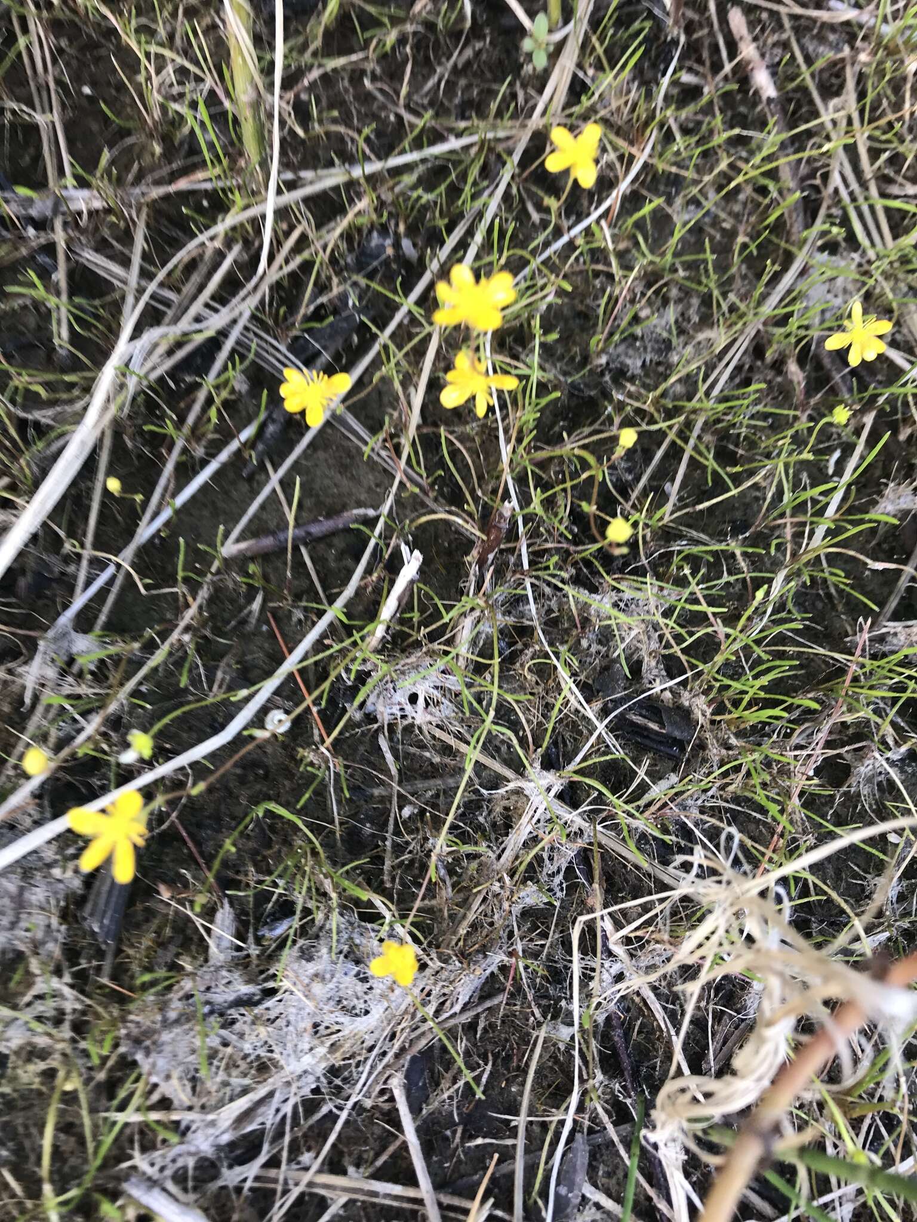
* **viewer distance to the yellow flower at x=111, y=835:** 135 mm
